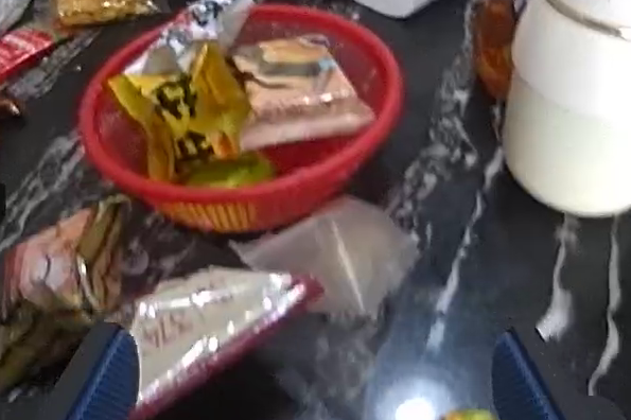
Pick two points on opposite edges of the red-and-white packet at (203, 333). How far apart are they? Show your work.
Physical size ≈ 3.8 cm
Edges: (169, 282), (225, 365)
Apparent size = sqrt((225 - 169)^2 + (365 - 282)^2) = 100 px
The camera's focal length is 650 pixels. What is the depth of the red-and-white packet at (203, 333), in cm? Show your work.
Depth = focal length * physical size / apparent size = 650 * 3.8 / 100 = 24.7 cm
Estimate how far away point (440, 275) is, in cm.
32.5
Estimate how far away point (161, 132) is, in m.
0.36
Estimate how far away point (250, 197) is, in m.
0.29
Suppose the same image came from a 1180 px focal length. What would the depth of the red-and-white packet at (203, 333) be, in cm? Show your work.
Depth = focal length * physical size / apparent size = 1180 * 3.8 / 100 = 44.8 cm
